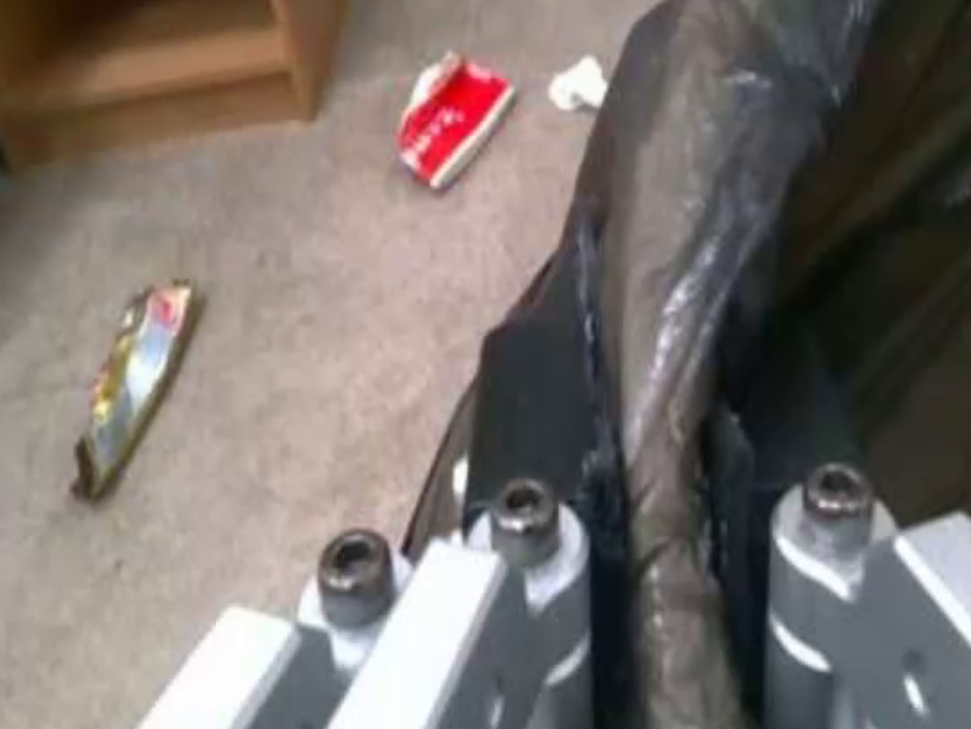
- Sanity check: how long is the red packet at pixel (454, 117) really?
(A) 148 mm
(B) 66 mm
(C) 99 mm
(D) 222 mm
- A
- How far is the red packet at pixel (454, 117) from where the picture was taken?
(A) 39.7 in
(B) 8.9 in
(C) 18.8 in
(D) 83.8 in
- A
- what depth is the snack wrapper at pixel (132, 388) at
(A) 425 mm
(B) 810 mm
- B
